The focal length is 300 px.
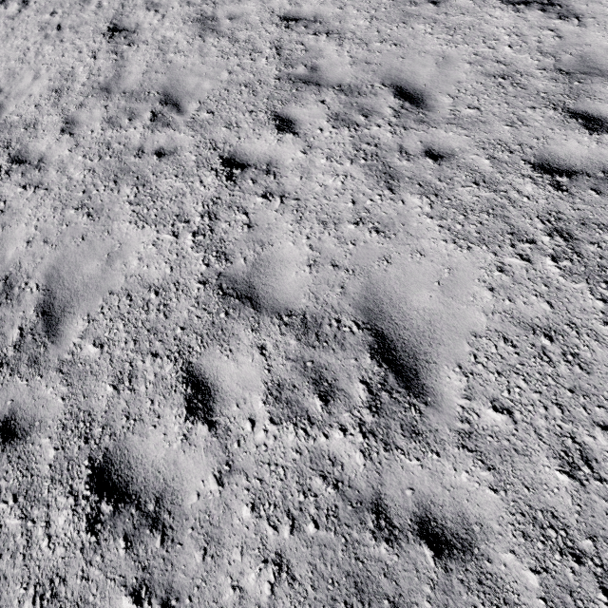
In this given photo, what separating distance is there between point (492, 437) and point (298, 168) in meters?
3.83

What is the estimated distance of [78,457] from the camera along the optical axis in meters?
2.90

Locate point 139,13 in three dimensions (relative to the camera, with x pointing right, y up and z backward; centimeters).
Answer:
(-387, 681, -713)

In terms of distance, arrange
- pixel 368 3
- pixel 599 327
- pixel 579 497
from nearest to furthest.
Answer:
pixel 579 497 < pixel 599 327 < pixel 368 3

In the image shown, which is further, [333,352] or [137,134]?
[137,134]

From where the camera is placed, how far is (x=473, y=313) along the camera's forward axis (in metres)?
2.99

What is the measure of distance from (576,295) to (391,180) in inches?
92.0

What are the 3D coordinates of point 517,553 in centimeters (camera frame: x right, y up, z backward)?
(151, -177, -216)

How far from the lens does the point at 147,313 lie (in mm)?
3537

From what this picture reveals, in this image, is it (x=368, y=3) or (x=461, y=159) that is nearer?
(x=461, y=159)

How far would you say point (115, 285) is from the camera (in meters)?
3.79

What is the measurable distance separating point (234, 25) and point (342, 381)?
7713 millimetres

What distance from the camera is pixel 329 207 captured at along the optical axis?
12.6 feet

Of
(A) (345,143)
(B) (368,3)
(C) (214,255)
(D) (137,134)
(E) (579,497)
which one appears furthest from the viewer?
(B) (368,3)

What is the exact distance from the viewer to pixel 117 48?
6.64m

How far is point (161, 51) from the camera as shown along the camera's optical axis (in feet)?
20.8

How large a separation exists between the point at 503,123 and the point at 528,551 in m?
4.79

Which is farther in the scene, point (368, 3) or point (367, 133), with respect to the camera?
point (368, 3)

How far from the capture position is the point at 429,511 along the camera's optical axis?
234 centimetres

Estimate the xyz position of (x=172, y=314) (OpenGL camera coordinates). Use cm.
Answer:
(-151, -13, -348)

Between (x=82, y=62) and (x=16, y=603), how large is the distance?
9.10 meters

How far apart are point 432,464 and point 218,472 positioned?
71.5 inches

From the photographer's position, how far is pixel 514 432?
98.3 inches
